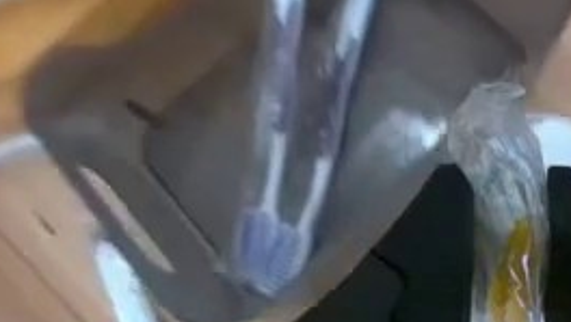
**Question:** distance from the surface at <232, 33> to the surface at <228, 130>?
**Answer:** 5.3 centimetres.

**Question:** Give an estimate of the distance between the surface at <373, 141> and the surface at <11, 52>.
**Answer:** 19.6 centimetres.

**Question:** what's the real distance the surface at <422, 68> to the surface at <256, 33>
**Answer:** 8.9 centimetres.

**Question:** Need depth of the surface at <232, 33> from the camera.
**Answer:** 37.1 centimetres.

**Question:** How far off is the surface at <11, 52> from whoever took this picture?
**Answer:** 39.6 centimetres.

